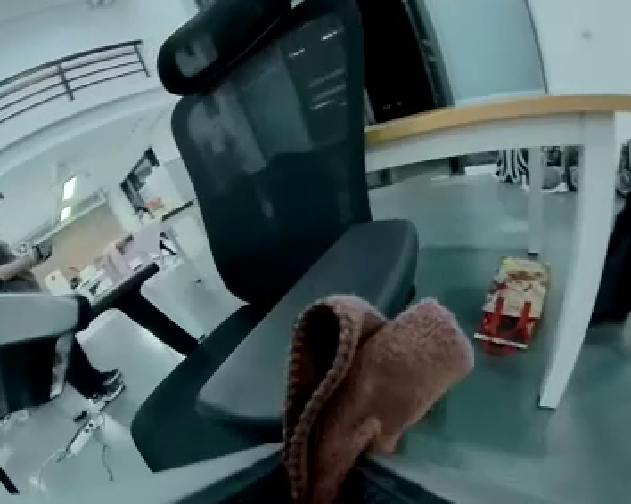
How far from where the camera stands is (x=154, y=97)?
3.545 m

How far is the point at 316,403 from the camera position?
0.246ft

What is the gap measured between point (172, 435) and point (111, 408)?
1.433 metres

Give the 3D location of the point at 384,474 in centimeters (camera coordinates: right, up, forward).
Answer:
(2.2, -6.8, 6.4)

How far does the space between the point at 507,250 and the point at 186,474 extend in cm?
159.7

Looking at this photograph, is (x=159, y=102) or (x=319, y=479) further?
(x=159, y=102)

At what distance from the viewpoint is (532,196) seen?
1.056 meters

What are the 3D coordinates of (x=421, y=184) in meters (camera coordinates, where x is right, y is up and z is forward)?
(1.126, 0.757, 2.843)

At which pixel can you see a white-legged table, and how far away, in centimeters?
[505,121], 32.0 centimeters

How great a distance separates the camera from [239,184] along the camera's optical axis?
0.567 metres

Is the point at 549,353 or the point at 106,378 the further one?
the point at 106,378

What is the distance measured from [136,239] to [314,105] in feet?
4.196

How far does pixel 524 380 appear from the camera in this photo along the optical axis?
0.641 meters

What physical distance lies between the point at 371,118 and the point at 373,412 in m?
3.387

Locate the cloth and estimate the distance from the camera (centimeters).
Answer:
[353, 387], 8.1 centimeters

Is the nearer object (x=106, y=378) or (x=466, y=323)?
(x=466, y=323)

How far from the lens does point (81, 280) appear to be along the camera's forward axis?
4.792m

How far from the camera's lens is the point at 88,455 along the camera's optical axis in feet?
3.030

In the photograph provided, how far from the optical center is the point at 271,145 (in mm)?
501

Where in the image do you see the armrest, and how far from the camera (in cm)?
(143, 310), 54.2 cm
